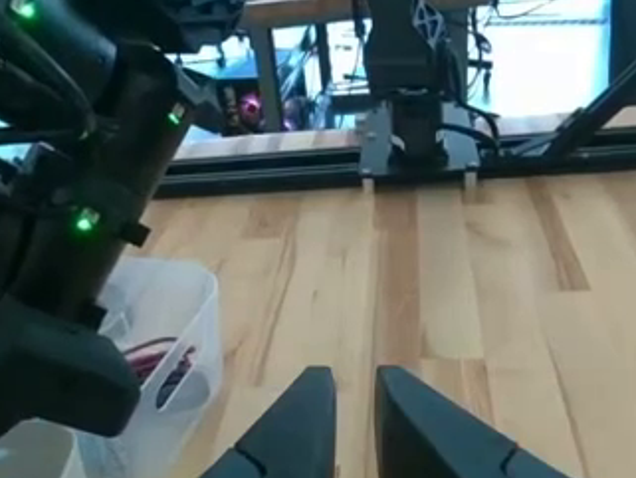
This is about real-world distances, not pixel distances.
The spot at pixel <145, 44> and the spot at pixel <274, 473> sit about 9.8 in from each other.
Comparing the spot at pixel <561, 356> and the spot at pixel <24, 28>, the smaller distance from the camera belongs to the spot at pixel <24, 28>.
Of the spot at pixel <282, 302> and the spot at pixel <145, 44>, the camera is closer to the spot at pixel <145, 44>.
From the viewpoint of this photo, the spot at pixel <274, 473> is 2.6 in away.
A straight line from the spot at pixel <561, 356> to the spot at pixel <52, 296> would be 13.1 in long.
